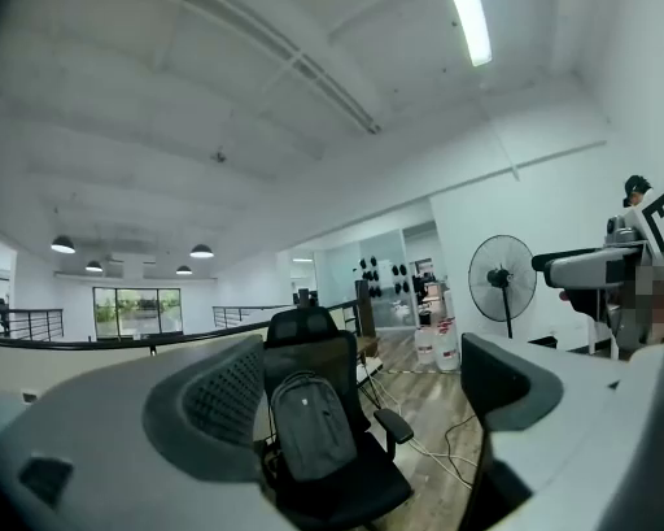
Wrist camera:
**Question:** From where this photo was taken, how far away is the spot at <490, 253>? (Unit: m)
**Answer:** 1.43

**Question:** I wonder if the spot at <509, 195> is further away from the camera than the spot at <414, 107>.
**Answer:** Nope.

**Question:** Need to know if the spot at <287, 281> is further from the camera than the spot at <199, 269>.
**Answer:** Nope.

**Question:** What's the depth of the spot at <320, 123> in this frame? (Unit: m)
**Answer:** 2.52

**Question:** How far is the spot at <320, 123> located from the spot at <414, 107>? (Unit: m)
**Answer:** 1.39

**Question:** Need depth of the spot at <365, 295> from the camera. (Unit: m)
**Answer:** 2.85

